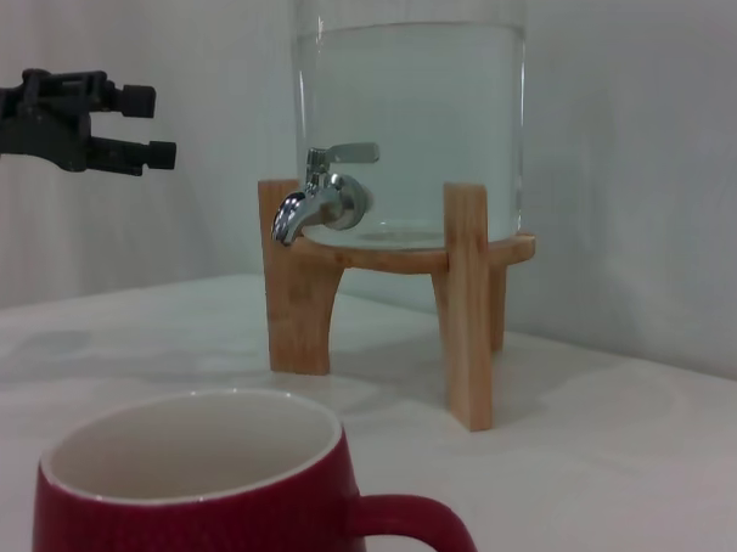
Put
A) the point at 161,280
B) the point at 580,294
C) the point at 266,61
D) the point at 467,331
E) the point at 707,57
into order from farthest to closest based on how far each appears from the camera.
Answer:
the point at 161,280 → the point at 266,61 → the point at 580,294 → the point at 707,57 → the point at 467,331

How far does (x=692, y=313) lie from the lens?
1.796 ft

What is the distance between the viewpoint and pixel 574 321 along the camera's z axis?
0.62 m

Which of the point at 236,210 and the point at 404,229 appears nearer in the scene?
the point at 404,229

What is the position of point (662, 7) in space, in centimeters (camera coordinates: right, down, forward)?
(21.2, -19.4, 53.4)

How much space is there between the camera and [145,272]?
1144mm

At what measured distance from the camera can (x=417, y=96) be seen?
0.44 meters

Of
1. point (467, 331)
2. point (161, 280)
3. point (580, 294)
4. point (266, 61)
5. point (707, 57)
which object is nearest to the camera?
point (467, 331)

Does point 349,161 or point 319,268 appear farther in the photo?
point 319,268

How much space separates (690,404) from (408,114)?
264 mm

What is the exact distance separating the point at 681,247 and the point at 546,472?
0.24m

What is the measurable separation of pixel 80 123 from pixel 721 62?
428 millimetres

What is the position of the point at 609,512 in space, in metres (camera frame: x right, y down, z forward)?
(0.115, 0.113, 0.351)

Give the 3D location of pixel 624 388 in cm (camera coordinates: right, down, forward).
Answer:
(18.0, 7.9, 51.8)

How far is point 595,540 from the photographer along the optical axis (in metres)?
0.33

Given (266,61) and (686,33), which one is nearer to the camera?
(686,33)

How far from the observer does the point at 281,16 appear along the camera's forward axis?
84.9 centimetres

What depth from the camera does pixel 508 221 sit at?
0.48 meters

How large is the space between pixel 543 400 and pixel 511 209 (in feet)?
0.43

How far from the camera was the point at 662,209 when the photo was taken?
55.3cm

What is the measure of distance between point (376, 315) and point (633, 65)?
1.121ft

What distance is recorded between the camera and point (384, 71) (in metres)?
0.44

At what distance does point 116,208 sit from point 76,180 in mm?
136
